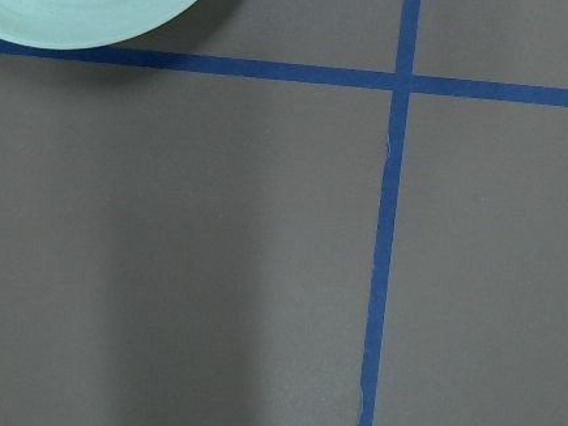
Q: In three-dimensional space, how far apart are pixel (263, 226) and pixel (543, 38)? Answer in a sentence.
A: Pixel (263, 226) and pixel (543, 38) are 0.196 metres apart.
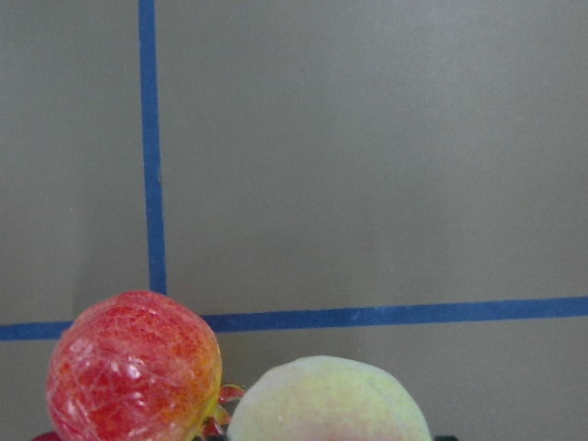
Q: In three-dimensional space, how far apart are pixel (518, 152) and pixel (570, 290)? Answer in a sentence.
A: Pixel (518, 152) and pixel (570, 290) are 0.077 metres apart.
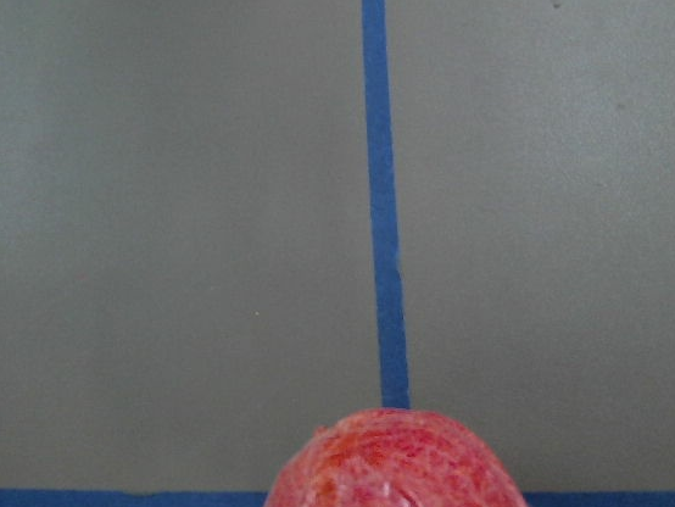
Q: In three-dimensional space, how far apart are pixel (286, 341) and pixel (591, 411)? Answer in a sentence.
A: Pixel (286, 341) and pixel (591, 411) are 0.108 metres apart.
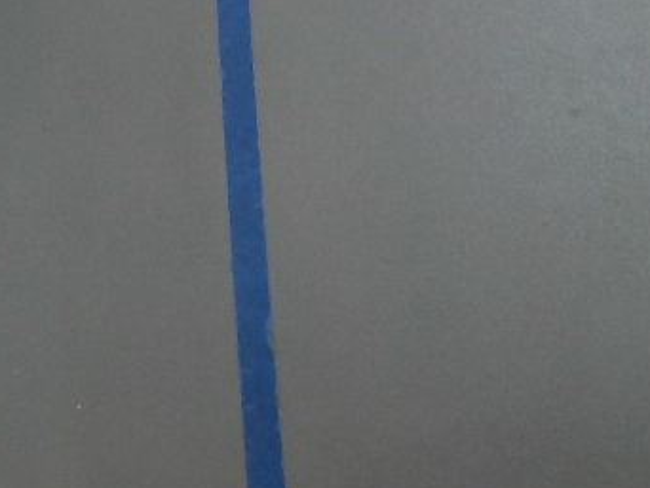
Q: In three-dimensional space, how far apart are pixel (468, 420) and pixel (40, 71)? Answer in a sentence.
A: Pixel (468, 420) and pixel (40, 71) are 0.165 metres apart.
